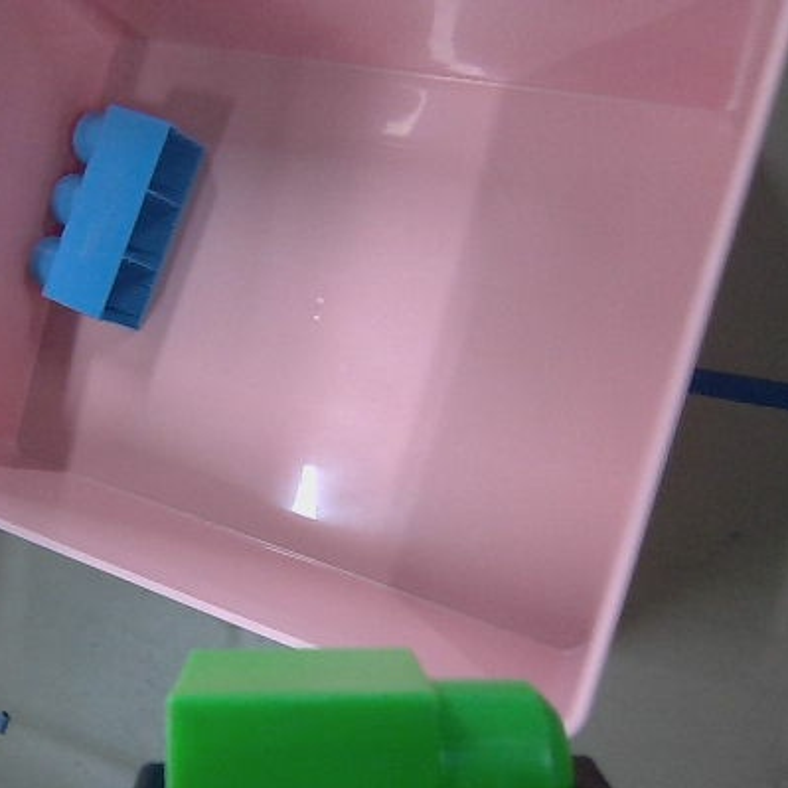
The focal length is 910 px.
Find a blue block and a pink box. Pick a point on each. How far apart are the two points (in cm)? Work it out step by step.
Blue block: at (119, 208), depth ≈ 42.4 cm
Pink box: at (382, 423), depth ≈ 40.7 cm
Offset across the image ≈ 15.7 cm
Depth offset = 42.4 − 40.7 = 1.7 cm
Distance = √(offset across the image² + depth offset²) = √(15.7² + 1.7²) = 15.8 cm
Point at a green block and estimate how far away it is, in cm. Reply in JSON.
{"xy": [328, 775], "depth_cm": 12.7}
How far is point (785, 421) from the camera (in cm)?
34.6
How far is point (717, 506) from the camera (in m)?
0.355
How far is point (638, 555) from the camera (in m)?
0.366
